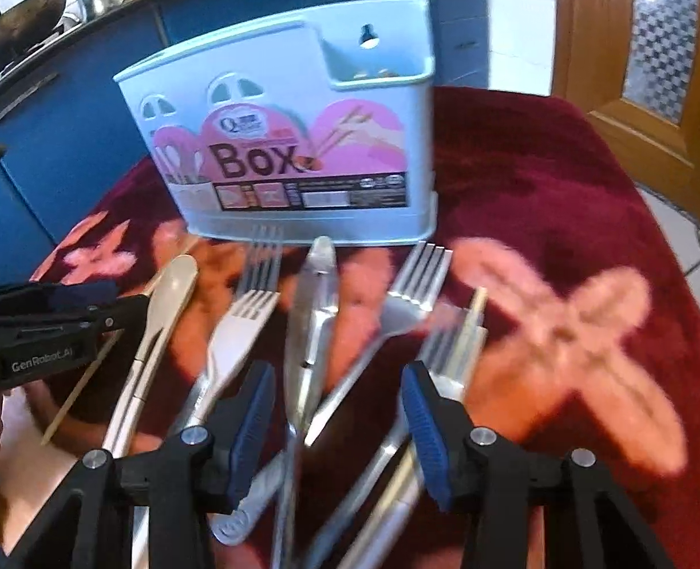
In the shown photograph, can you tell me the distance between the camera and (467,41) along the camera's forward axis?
105.3 centimetres

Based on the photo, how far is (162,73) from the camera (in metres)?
0.149

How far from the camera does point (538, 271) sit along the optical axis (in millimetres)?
189

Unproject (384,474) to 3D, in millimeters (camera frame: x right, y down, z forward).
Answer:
(14, 75, 125)

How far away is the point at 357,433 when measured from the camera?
5.50 inches

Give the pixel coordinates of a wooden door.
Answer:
(667, 26)

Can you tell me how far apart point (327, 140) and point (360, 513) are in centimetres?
17.2

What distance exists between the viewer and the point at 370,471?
0.408 ft

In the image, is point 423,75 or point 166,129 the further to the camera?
point 166,129

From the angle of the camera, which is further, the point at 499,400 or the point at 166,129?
the point at 166,129

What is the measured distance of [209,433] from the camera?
75 mm

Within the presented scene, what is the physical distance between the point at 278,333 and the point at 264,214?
83mm

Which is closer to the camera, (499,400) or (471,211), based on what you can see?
(499,400)

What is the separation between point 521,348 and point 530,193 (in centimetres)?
13.9

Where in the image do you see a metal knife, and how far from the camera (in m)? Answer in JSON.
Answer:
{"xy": [310, 317], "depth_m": 0.176}

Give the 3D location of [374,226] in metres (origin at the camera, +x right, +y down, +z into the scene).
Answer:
(0.015, -0.035, 0.213)

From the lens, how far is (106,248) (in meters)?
0.259

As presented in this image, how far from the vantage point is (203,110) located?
16.4 cm

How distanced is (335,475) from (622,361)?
151 mm
